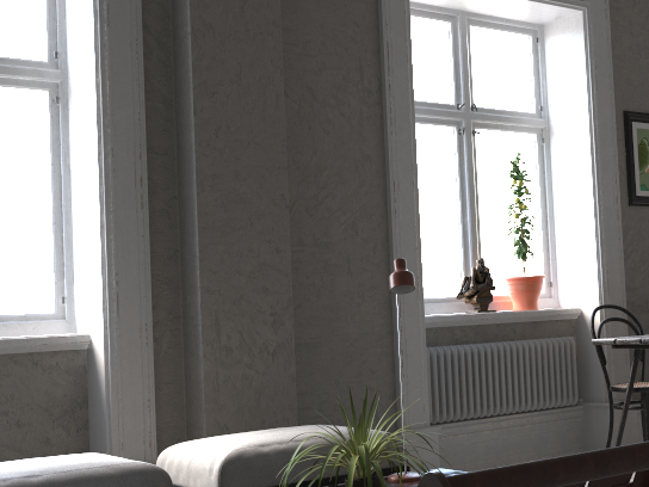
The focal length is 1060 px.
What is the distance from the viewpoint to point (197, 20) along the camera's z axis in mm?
4921

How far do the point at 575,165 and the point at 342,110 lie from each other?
5.97 ft

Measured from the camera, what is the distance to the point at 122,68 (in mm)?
4902

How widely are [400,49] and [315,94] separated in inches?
23.6

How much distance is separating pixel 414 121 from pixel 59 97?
5.91 feet

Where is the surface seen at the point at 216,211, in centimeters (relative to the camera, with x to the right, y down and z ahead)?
(-48, -14, 489)

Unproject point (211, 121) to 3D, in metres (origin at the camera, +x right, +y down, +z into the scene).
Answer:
(-0.50, -0.55, 4.91)

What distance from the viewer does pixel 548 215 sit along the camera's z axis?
6.73 metres

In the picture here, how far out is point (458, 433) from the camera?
19.6 ft

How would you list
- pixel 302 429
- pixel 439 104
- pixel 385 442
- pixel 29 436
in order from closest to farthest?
pixel 385 442
pixel 302 429
pixel 29 436
pixel 439 104

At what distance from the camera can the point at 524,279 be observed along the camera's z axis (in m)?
6.30

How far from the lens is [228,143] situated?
495 cm

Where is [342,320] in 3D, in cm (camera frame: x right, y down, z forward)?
(10, 39, 542)

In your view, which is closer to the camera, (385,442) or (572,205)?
(385,442)

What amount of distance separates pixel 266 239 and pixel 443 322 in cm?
141

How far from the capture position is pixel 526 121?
668 cm

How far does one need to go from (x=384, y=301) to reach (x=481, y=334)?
87 cm

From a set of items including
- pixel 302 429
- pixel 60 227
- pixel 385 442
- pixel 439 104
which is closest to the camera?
pixel 385 442

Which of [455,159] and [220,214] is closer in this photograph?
[220,214]

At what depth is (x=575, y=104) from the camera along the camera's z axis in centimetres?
656

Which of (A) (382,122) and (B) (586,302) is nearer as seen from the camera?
(A) (382,122)

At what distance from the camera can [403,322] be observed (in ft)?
18.3

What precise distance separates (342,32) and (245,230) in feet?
4.23
